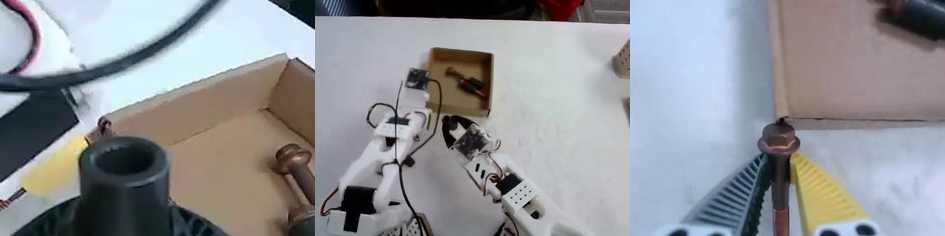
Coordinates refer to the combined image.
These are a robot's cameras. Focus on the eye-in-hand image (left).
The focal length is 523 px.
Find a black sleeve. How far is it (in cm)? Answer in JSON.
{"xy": [127, 190], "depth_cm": 10.9}
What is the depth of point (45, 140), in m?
0.152
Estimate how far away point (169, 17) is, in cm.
40.4
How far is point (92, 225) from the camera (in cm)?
11.7
